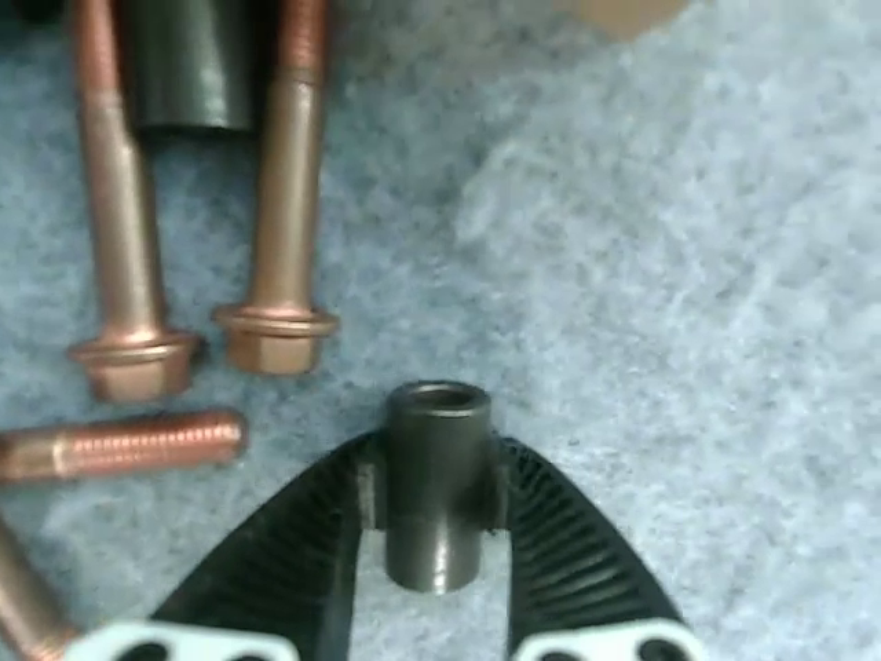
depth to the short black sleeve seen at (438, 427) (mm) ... 103
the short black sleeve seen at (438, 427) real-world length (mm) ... 37
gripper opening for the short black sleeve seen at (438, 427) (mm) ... 25
